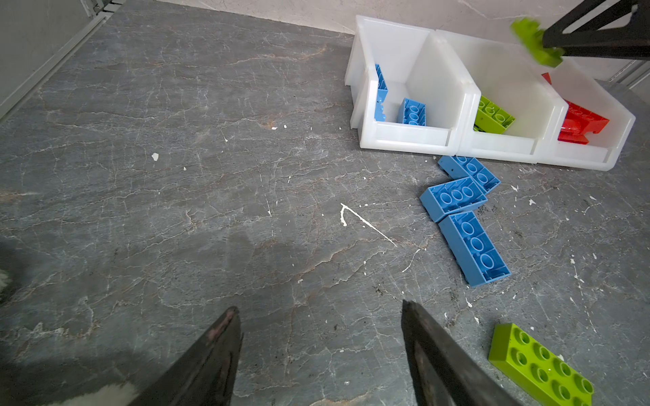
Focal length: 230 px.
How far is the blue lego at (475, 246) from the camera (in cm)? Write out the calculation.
Actual span ≈ 3.9 cm
Edges: (456, 259), (489, 239)
Span in pixels = √((489 − 456)² + (259 − 239)²) = 39 px
Depth = focal length × actual span ÷ span in pixels = 230 × 3.9 ÷ 39 = 23.0 cm
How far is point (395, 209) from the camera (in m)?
0.253
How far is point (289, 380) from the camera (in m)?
0.162
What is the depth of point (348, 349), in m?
0.177
